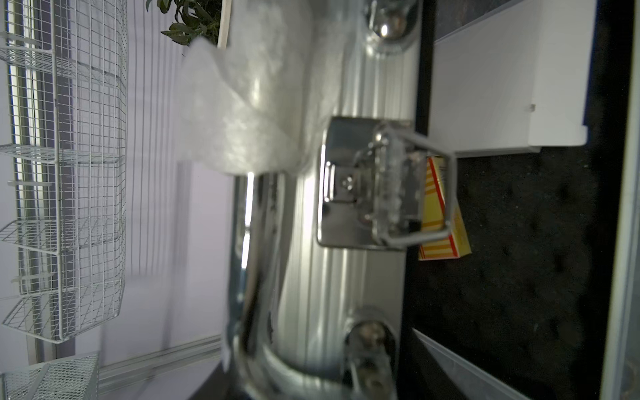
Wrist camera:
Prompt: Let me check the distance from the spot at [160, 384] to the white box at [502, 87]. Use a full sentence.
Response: Measured in 3D, the distance from the spot at [160, 384] to the white box at [502, 87] is 30 inches.

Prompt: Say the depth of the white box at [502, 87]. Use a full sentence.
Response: From the lens, the white box at [502, 87] is about 6 inches away.

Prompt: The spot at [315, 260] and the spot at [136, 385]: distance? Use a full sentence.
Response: Going straight from the spot at [315, 260] to the spot at [136, 385] covers 27 inches.

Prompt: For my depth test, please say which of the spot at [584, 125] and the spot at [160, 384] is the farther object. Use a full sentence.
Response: Of the spot at [584, 125] and the spot at [160, 384], the one sitting further away is the spot at [160, 384].

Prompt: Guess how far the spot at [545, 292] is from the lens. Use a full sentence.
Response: The spot at [545, 292] has a depth from the camera of 5 inches.

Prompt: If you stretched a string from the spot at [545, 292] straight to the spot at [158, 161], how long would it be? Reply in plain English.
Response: Straight-line distance, the spot at [545, 292] to the spot at [158, 161]: 23 inches.

